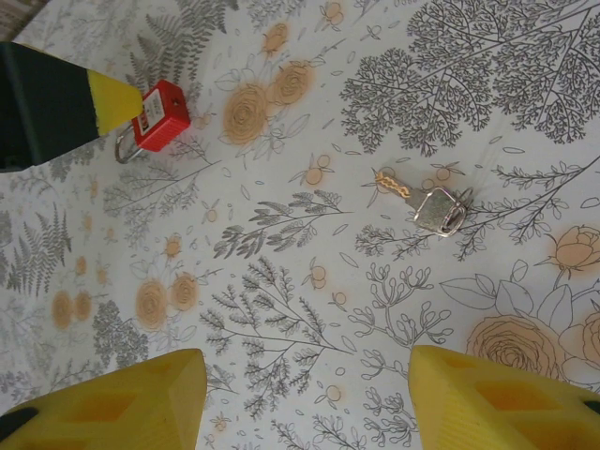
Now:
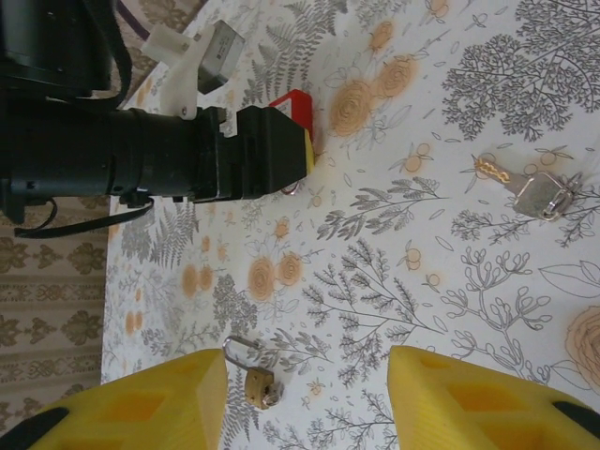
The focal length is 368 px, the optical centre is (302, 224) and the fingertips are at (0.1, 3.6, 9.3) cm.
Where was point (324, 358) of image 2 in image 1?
[228, 389]
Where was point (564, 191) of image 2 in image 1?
[458, 206]
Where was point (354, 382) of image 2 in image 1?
[263, 412]
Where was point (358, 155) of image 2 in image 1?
[255, 165]
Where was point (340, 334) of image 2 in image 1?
[245, 361]
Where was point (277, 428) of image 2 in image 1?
out of view
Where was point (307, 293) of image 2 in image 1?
[205, 319]
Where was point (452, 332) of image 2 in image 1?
[361, 351]
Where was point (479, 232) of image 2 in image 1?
[382, 247]
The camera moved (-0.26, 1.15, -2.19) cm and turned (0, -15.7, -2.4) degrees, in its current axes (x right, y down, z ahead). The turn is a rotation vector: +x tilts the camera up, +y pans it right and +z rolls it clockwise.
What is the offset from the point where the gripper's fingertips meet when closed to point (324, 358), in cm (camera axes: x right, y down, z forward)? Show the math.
Match in image 1: (228, 389)
Lens distortion: small
Corrected for the turn = (228, 389) rotated by (0, 15.7, 2.4) degrees = (323, 385)
Parallax in y = 385 - 358 = 27 px
Pixels from centre = 385 - 224 = 161 px
Depth = (focal length * move down - pixels from centre * move ahead) / parallax = (368 * 1.15 - 161 * (-2.19)) / 27 = (423.2 - (-352.59)) / 27 = 775.79 / 27 = 28.7 cm
Right of the camera = (x - centre x) * depth / focal length = (324 - 302) * 28.7 / 368 = 1.7 cm
Down from the camera = (y - centre y) * depth / focal length = (358 - 224) * 28.7 / 368 = 10.5 cm
From the fingertips = (right, down, depth) - fingertips = (1.7, 10.5, 28.7) - (0.1, 3.6, 9.3) = (1.6, 6.9, 19.4) cm
Would the fingertips close on that exact spot? no
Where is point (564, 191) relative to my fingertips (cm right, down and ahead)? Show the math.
Match in image 1: (458, 206)
Lens distortion: small, but the parallax is too slight for a reliable depth
Depth ~ 17.6 cm
Right of the camera ~ 12.7 cm
Down from the camera ~ -1.6 cm
From the fingertips = (right, down, depth) - fingertips = (12.7, -1.6, 17.6) - (0.1, 3.6, 9.3) = (12.6, -5.2, 8.3) cm
Would the fingertips close on that exact spot? no
